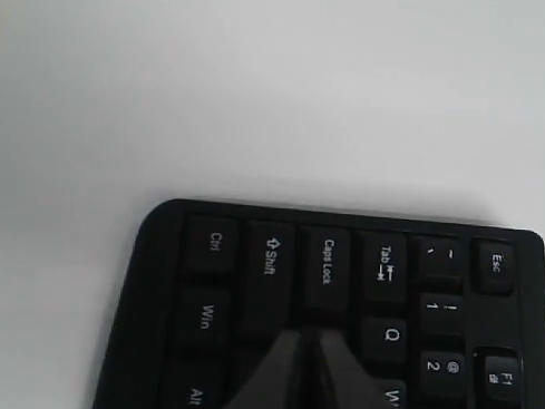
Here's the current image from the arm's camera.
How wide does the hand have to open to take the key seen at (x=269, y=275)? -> approx. 1.5 centimeters
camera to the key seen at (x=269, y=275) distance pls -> approx. 17.7 centimeters
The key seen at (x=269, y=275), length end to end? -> approx. 3.8 centimeters
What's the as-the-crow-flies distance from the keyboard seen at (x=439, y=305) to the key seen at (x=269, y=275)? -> approx. 5.6 centimeters
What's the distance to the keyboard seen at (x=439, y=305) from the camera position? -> approx. 17.9 centimeters
